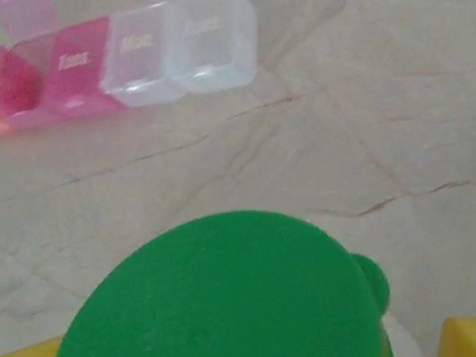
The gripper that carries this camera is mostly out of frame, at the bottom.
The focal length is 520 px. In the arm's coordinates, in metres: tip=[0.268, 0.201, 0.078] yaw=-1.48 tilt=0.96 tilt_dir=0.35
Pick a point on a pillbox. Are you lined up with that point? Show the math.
Pillbox: at (99, 60)
Spot straight below the gripper: (286, 347)
Offset right in the picture ≈ -0.092 m
Offset up in the picture ≈ 0.115 m
Picture right, in the arm's axes = (cos(yaw), sin(yaw)) = (cos(-1.48), sin(-1.48)) = (0.091, -0.996)
Picture up, in the arm's axes = (-sin(yaw), cos(yaw)) = (0.996, 0.091)
Move = offset right × picture right + offset up × picture up = -0.092 × (0.091, -0.996) + 0.115 × (0.996, 0.091) = (0.106, 0.102) m
New position = tip + move = (0.268, 0.201) + (0.106, 0.102) = (0.374, 0.303) m
Length of the move = √(0.106² + 0.102²) = 0.147 m
Lined up (within 0.02 m)? 0.147 ≥ 0.02, so no
